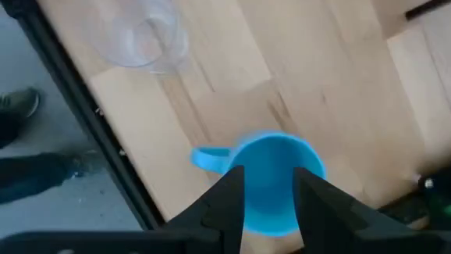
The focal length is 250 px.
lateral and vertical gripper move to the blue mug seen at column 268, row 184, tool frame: Right by 0.6 cm / down by 6.0 cm.
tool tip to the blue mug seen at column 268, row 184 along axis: 9.1 cm.
